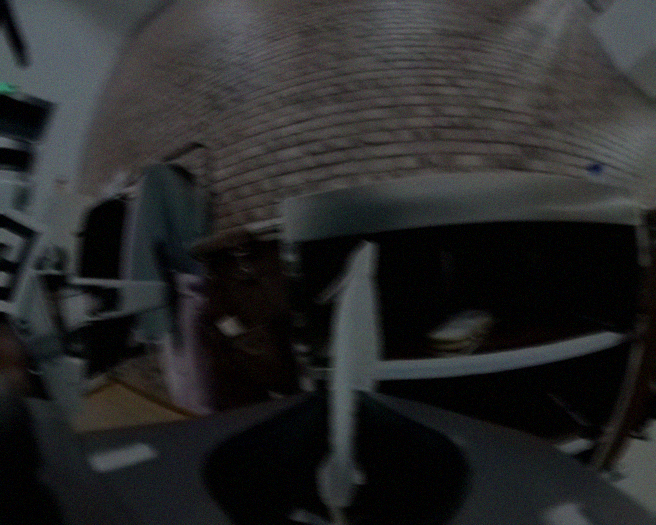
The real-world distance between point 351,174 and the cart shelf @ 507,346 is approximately thirty inches.
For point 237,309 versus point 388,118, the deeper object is point 388,118.
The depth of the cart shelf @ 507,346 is eleven inches.
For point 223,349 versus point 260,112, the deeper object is point 260,112.
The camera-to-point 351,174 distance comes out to thirty-one inches.
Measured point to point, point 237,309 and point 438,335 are sixteen inches apart.
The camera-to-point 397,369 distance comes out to twelve inches.
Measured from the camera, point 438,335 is fourteen inches away.
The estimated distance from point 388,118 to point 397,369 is thirty-six inches.
